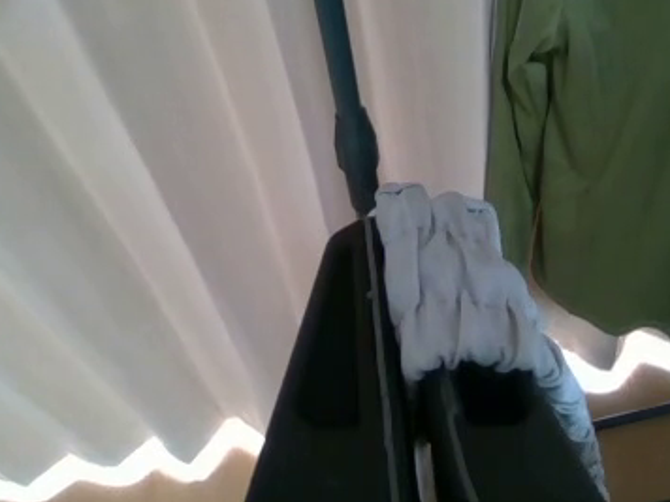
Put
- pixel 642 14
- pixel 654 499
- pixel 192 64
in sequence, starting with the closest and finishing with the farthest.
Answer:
pixel 642 14
pixel 192 64
pixel 654 499

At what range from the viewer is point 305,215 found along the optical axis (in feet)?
2.389

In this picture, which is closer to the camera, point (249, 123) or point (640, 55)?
point (640, 55)

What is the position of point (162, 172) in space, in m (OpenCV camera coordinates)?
(-0.183, -0.084, 0.655)

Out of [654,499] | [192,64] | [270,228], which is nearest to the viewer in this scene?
[192,64]

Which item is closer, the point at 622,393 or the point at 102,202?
the point at 102,202

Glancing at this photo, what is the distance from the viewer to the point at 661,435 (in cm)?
107.3

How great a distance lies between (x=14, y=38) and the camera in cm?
52.9

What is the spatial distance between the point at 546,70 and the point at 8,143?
52.0cm

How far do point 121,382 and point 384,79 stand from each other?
2.047 ft

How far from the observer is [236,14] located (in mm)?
539

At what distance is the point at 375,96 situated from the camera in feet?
2.095

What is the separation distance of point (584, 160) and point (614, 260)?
0.137m

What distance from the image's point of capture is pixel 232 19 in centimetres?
54.1

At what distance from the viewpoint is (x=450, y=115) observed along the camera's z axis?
0.648 m

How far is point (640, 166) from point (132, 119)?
47.6 centimetres

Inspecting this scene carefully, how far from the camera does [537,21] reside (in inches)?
19.35

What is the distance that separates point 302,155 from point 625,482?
32.38 inches

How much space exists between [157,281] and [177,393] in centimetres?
29.5

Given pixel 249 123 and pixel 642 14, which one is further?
pixel 249 123

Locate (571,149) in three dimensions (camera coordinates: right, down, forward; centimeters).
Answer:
(23.0, -9.9, 59.6)

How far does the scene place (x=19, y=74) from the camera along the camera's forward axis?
55.3 cm

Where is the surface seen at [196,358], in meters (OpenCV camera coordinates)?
(-0.208, 0.161, 0.918)
